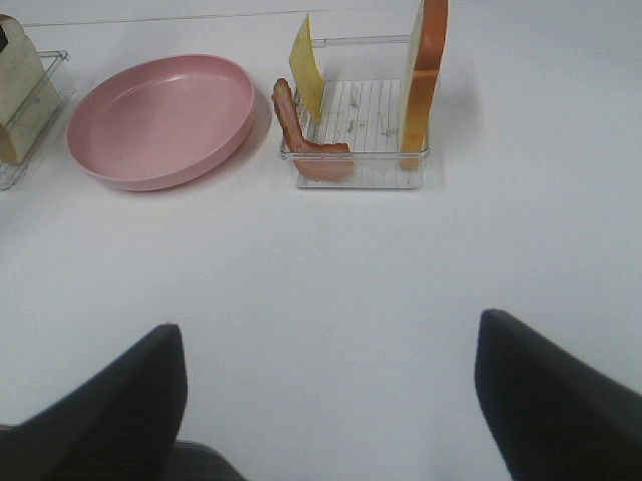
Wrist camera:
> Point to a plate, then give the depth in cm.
(162, 120), 56.9 cm
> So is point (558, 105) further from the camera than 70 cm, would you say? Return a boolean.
False
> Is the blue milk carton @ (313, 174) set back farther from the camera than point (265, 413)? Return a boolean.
There isn't a blue milk carton in this view.
